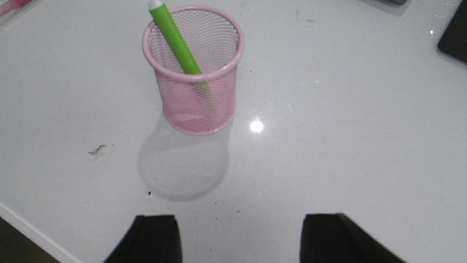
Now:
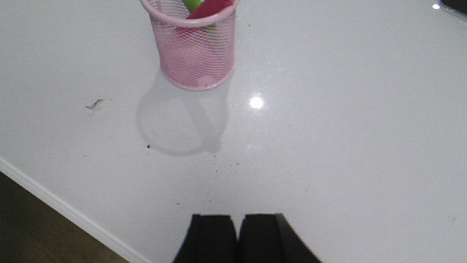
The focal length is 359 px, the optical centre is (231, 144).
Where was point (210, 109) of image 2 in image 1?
[211, 155]
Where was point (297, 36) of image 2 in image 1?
[297, 82]
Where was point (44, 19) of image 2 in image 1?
[50, 63]
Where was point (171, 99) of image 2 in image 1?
[173, 145]
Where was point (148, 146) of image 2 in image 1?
[149, 193]
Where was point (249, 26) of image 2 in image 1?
[250, 70]
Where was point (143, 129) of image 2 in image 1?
[144, 175]
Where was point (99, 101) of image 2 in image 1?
[101, 147]
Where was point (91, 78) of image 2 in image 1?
[95, 122]
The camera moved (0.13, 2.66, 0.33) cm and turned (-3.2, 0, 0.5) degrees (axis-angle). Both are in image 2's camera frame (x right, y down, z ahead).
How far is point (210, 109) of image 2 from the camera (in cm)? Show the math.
In image 1: (211, 155)
Lens distortion: small
Without the rotation = (211, 155) rotated by (3.2, 0, -0.5) degrees = (211, 135)
Shift in y = 135 - 109 = 26 px
Pixels from centre = 135 - 144 = -9 px
Depth = (focal length * move down - pixels from centre * move ahead) / shift = (359 * 2.66 - (-9) * 0.33) / 26 = (954.94 - (-2.97)) / 26 = 957.91 / 26 = 36.8 cm
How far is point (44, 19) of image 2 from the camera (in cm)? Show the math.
In image 1: (50, 63)
Lens distortion: small
Without the rotation = (50, 63) rotated by (3.2, 0, -0.5) degrees = (47, 43)
Shift in y = 43 - 19 = 24 px
Pixels from centre = 43 - 144 = -101 px
Depth = (focal length * move down - pixels from centre * move ahead) / shift = (359 * 2.66 - (-101) * 0.33) / 24 = (954.94 - (-33.33)) / 24 = 988.27 / 24 = 41.2 cm
